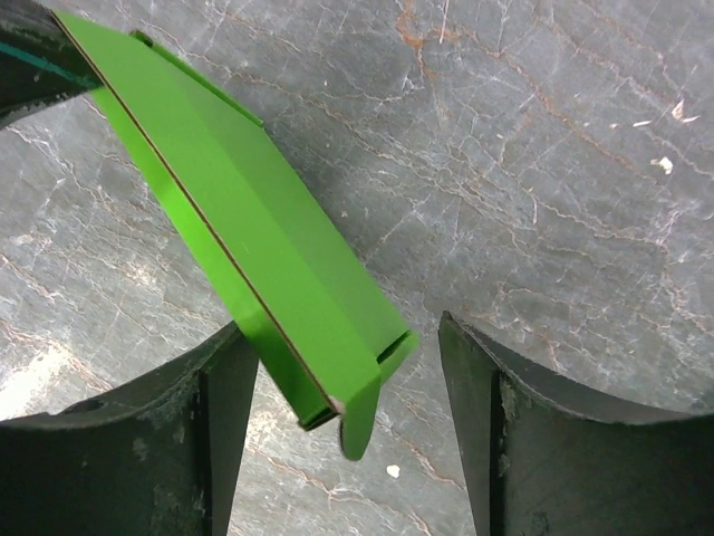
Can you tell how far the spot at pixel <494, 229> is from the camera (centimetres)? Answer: 21.2 cm.
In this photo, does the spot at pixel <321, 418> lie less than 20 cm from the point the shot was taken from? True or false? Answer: True.
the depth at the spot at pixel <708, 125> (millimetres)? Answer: 203 mm.
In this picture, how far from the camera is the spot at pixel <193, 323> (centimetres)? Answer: 22.3 cm.
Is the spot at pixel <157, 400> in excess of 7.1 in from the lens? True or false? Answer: False.
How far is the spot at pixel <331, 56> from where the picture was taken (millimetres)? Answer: 206 mm.
